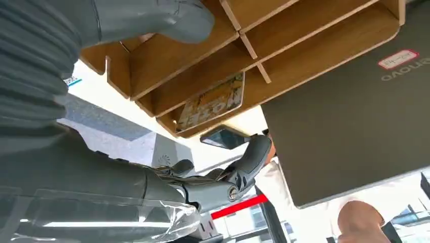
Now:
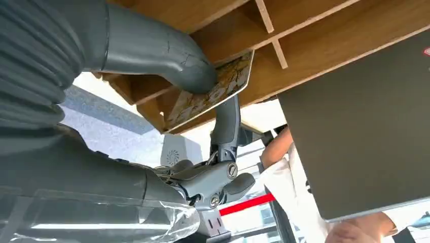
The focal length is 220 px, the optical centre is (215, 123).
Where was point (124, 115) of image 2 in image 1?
[114, 121]
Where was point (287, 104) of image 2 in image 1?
[270, 112]
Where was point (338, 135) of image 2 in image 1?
[312, 137]
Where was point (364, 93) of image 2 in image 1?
[333, 102]
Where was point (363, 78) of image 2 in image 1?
[332, 88]
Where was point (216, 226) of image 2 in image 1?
[208, 229]
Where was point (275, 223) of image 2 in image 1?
[266, 226]
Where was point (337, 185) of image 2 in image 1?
[309, 179]
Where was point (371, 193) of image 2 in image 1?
[335, 184]
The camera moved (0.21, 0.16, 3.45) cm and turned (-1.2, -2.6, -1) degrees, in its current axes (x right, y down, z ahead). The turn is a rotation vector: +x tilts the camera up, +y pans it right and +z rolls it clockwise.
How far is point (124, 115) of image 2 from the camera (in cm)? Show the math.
Match in image 1: (114, 121)
Lens distortion: small
Without the rotation = (114, 121) rotated by (1.2, 2.6, 1) degrees = (126, 115)
Shift in x = 126 - 124 = 2 px, too small to triangulate
Depth ≈ 161.4 cm
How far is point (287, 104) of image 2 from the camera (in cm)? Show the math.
Match in image 1: (270, 112)
Lens distortion: small
Without the rotation = (270, 112) rotated by (1.2, 2.6, 1) degrees = (281, 108)
Shift in x = 281 - 287 = -6 px, too small to triangulate
Depth ≈ 27.8 cm
